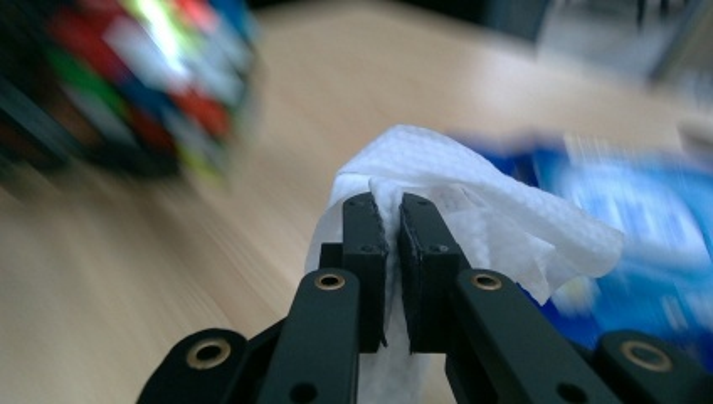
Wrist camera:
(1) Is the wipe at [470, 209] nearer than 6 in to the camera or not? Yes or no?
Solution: Yes.
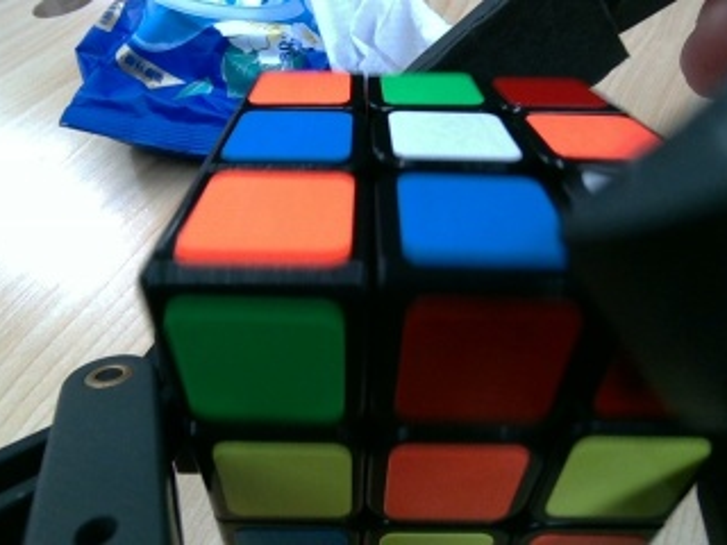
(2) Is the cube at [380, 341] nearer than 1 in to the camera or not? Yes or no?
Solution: No.
